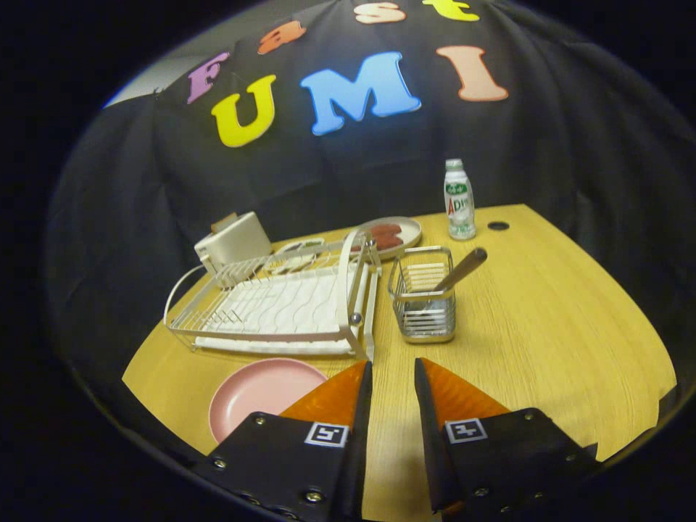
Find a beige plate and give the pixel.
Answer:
[412, 232]

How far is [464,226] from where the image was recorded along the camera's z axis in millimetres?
458

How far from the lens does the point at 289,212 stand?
816mm

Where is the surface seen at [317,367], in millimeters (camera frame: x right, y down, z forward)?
(-47, 160, 287)

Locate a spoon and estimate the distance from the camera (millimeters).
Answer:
(457, 273), 195 millimeters

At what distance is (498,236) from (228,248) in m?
0.677

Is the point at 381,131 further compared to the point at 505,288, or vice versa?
the point at 381,131

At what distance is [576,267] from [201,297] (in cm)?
76.1

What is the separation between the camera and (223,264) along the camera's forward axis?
0.586 m

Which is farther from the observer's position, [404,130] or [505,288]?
[404,130]

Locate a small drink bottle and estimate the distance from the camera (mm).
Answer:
(459, 201), 433 mm

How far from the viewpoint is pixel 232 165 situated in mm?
755

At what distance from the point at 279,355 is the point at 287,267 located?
0.306 m

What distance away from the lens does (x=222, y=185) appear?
80.5 centimetres

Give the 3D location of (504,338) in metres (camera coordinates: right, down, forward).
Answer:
(0.185, 0.107, 0.226)

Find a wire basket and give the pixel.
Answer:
[422,303]

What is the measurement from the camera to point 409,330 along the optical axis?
273 mm

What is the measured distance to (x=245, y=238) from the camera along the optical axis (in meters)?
0.657

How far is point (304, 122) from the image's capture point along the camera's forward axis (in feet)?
2.062

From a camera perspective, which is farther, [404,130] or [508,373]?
[404,130]

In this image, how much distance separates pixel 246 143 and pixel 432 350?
89.0 centimetres

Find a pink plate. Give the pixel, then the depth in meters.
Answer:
(259, 395), 0.257 meters

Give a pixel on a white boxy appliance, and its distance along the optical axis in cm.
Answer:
(233, 240), 61.0 cm
